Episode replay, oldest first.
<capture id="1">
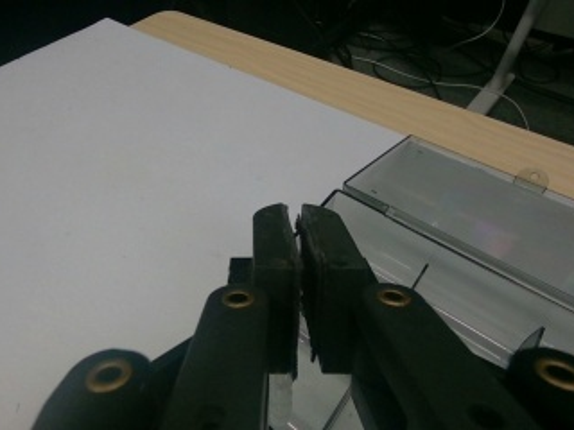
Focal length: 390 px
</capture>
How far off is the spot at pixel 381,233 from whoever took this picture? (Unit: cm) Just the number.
22.8

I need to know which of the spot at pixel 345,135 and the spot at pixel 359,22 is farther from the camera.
spot at pixel 359,22

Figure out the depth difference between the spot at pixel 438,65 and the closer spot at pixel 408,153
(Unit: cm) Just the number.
134.2

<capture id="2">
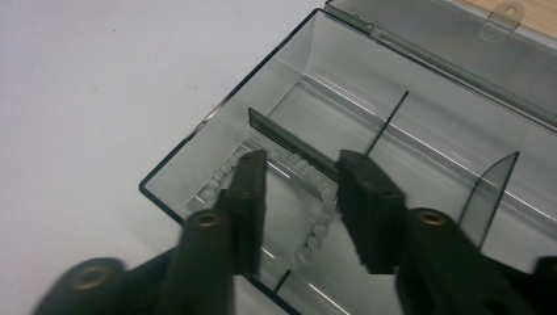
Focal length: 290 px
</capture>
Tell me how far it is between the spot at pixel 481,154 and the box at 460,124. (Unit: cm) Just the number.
2.3

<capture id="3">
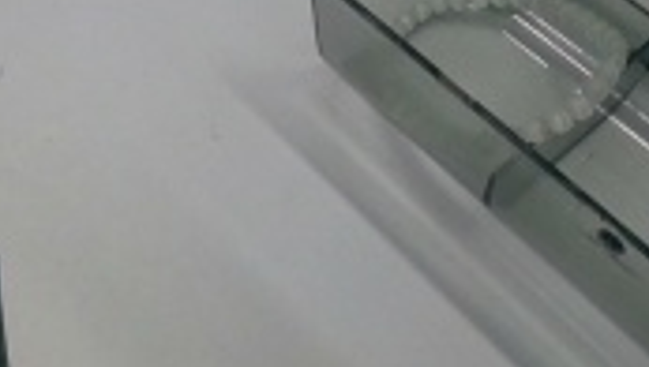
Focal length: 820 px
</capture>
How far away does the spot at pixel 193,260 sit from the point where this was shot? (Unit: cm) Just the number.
20.4

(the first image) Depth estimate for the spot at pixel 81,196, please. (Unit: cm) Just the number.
27.8

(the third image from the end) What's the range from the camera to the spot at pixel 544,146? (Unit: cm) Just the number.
35.3

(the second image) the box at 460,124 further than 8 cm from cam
yes

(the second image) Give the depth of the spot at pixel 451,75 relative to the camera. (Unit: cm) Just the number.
13.1

